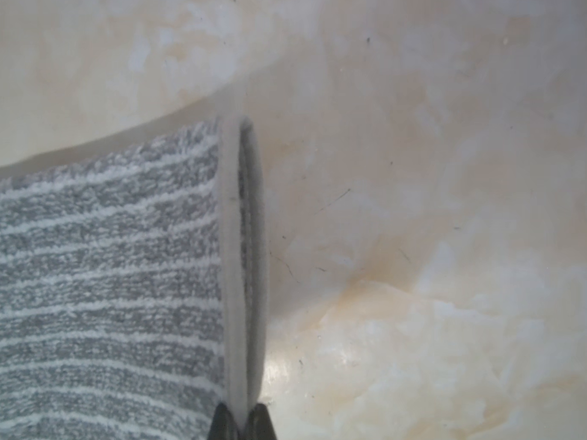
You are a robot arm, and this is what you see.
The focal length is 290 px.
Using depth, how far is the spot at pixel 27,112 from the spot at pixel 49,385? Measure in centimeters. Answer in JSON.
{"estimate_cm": 11.3}

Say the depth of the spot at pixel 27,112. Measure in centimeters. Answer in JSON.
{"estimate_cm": 11.1}

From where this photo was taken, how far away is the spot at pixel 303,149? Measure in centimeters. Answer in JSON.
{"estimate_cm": 12.9}

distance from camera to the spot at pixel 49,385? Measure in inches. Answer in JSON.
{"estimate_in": 4.3}

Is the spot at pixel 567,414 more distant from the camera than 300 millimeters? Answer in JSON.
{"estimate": false}

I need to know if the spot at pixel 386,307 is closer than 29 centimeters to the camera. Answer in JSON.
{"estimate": true}

